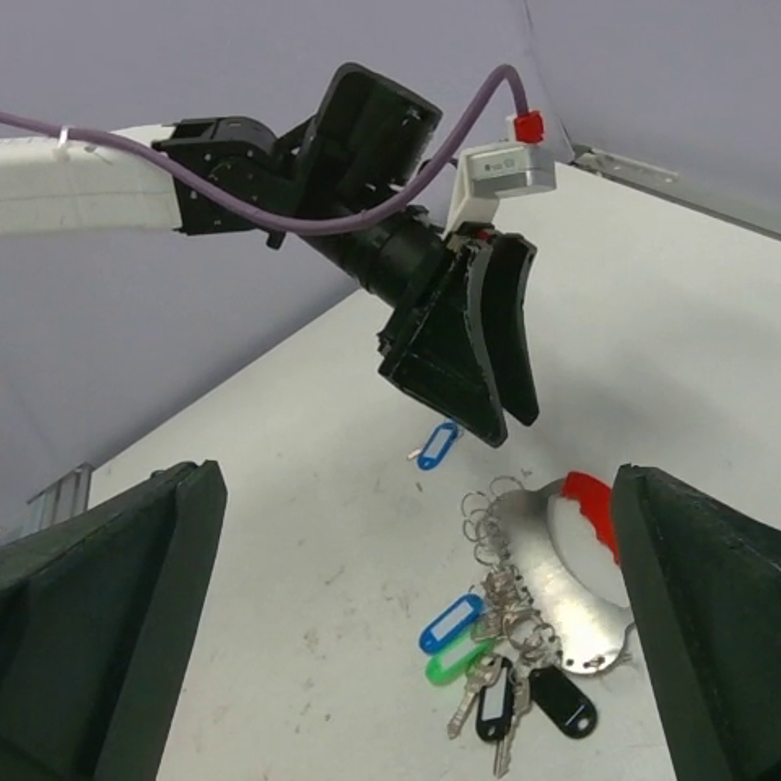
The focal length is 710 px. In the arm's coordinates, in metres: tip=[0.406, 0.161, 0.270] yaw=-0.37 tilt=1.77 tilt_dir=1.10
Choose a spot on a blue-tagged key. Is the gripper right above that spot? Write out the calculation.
Blue-tagged key: at (443, 630)
Going straight down, the gripper lands: below the image
Offset right in the image ≈ -0.118 m
Offset up in the image ≈ 0.158 m
Image right, in the arm's axes = (cos(yaw), sin(yaw)) = (cos(-0.37), sin(-0.37)) = (0.932, -0.362)
Image up, in the arm's axes = (-sin(yaw), cos(yaw)) = (0.362, 0.932)
Move = offset right * image right + offset up * image up = -0.118 * (0.932, -0.362) + 0.158 * (0.362, 0.932) = (-0.053, 0.190) m
Target = tip + move = (0.406, 0.161) + (-0.053, 0.190) = (0.353, 0.351) m
Length of the move = sqrt((-0.053)^2 + 0.190^2) = 0.197 m
Lined up (within 0.02 m)? 0.197 >= 0.02, so no
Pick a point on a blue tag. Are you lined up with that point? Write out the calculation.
Blue tag: at (428, 462)
Going straight down, the gripper lands: below the image
Offset right in the image ≈ -0.128 m
Offset up in the image ≈ 0.317 m
Image right, in the arm's axes = (cos(yaw), sin(yaw)) = (cos(-0.37), sin(-0.37)) = (0.932, -0.362)
Image up, in the arm's axes = (-sin(yaw), cos(yaw)) = (0.362, 0.932)
Move = offset right * image right + offset up * image up = -0.128 * (0.932, -0.362) + 0.317 * (0.362, 0.932) = (-0.005, 0.342) m
Target = tip + move = (0.406, 0.161) + (-0.005, 0.342) = (0.401, 0.503) m
Length of the move = sqrt((-0.005)^2 + 0.342^2) = 0.342 m
Lined up (within 0.02 m)? 0.342 >= 0.02, so no
